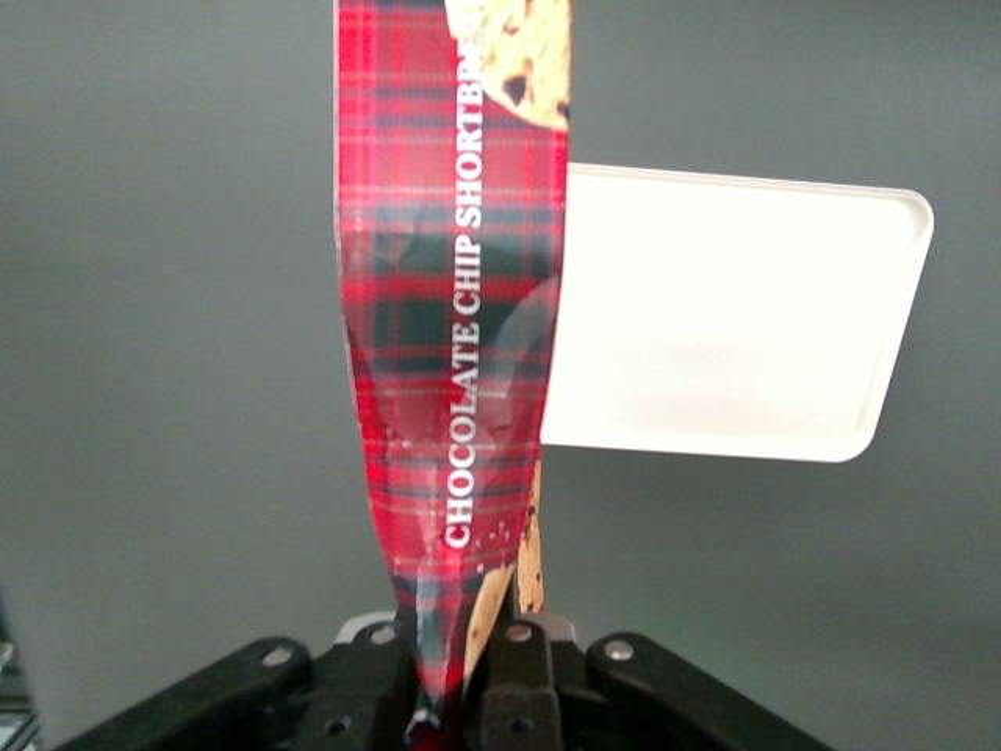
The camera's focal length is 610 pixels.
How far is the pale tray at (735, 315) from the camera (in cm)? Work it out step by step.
Real size ≈ 26.0 cm
Opposite edges: (727, 455), (750, 179)
Apparent size = √((750 - 727)² + (455 - 179)²) = 277 px
Depth = focal length × real size / apparent size = 610 × 26.0 / 277 = 57.3 cm
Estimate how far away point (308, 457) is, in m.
0.608
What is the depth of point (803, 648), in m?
0.679
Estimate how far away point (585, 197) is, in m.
0.525
